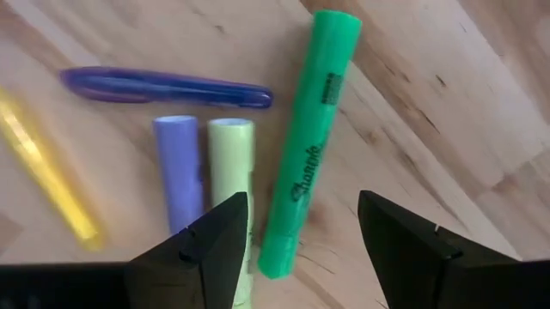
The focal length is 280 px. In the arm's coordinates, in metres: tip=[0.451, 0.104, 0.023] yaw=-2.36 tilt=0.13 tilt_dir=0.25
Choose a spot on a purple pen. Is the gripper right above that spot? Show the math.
Purple pen: at (163, 87)
Going straight down, the gripper lands at: (307, 190)
Error right in the image ≈ -0.061 m
Error up in the image ≈ 0.042 m
Image right, in the arm's axes = (cos(yaw), sin(yaw)) = (cos(-2.36), sin(-2.36)) = (-0.710, -0.704)
Image up, in the arm's axes = (-sin(yaw), cos(yaw)) = (0.704, -0.710)
Move = error right × image right + error up × image up = -0.061 × (-0.710, -0.704) + 0.042 × (0.704, -0.710) = (0.073, 0.013) m
New position = tip + move = (0.451, 0.104) + (0.073, 0.013) = (0.524, 0.117) m
Length of the move = √(0.073² + 0.013²) = 0.074 m
Lined up (within 0.02 m)? 0.074 ≥ 0.02, so no
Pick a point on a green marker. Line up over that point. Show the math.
Green marker: at (307, 147)
Going straight down, the gripper lands at: (307, 190)
Error right in the image ≈ -0.001 m
Error up in the image ≈ 0.019 m
Image right, in the arm's axes = (cos(yaw), sin(yaw)) = (cos(-2.36), sin(-2.36)) = (-0.710, -0.704)
Image up, in the arm's axes = (-sin(yaw), cos(yaw)) = (0.704, -0.710)
Move = error right × image right + error up × image up = -0.001 × (-0.710, -0.704) + 0.019 × (0.704, -0.710) = (0.014, -0.013) m
New position = tip + move = (0.451, 0.104) + (0.014, -0.013) = (0.465, 0.091) m
Length of the move = √(0.014² + (-0.013)²) = 0.019 m
Lined up to begin with (within 0.02 m)? 0.019 < 0.02, so yes
